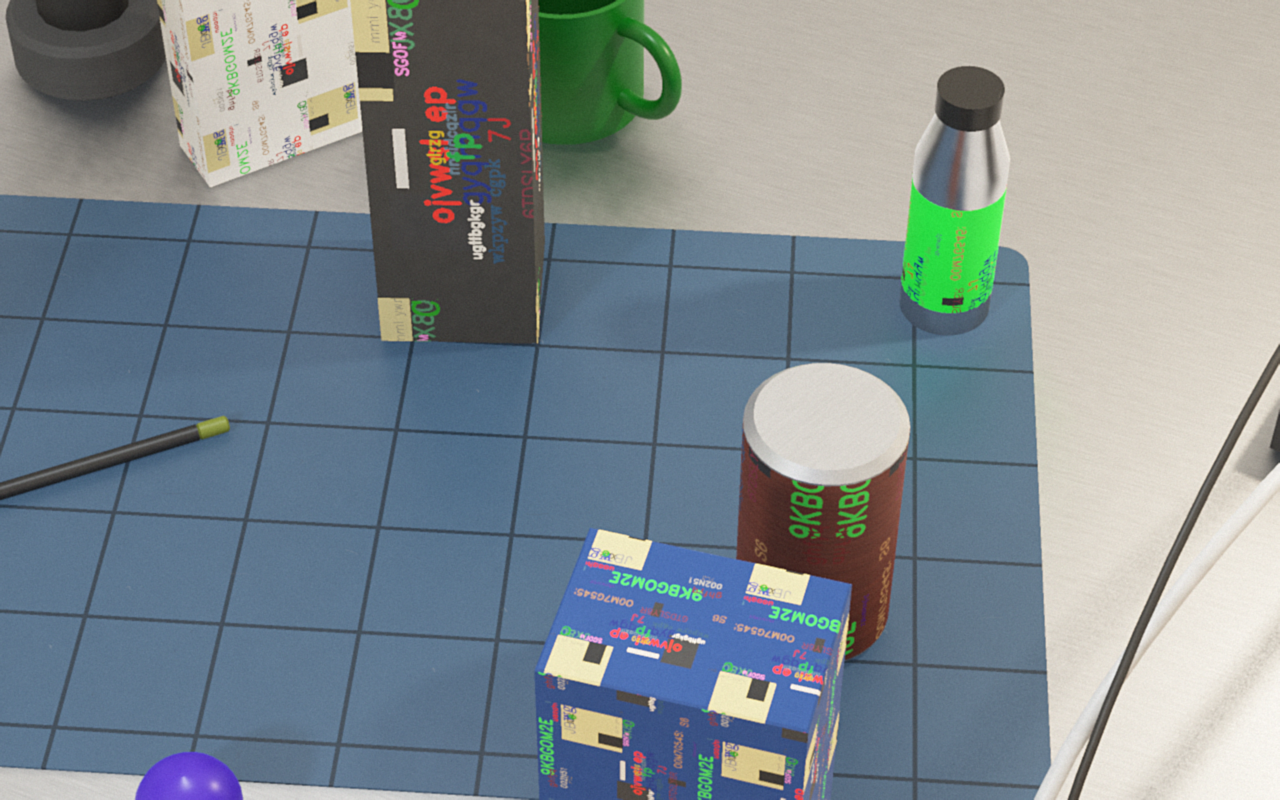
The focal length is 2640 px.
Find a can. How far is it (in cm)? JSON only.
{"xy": [826, 484], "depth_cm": 102.3}
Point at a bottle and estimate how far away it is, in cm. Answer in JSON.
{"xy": [956, 205], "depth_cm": 118.8}
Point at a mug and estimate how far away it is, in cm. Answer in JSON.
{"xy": [599, 69], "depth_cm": 131.3}
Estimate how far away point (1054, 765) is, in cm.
90.2
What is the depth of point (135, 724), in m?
1.09
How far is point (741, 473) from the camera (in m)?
1.06
